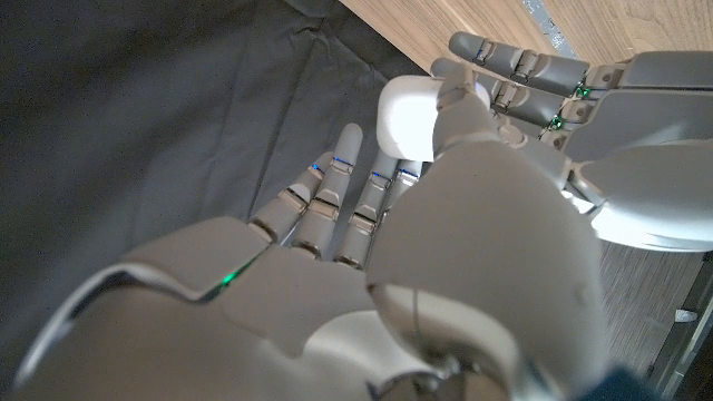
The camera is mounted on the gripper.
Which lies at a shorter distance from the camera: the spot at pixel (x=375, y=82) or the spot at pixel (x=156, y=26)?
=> The spot at pixel (x=156, y=26)
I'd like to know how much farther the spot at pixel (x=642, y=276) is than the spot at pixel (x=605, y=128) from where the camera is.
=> 107.3cm
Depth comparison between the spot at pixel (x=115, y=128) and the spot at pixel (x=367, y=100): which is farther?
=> The spot at pixel (x=367, y=100)
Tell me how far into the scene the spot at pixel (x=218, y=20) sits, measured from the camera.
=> 38.9cm
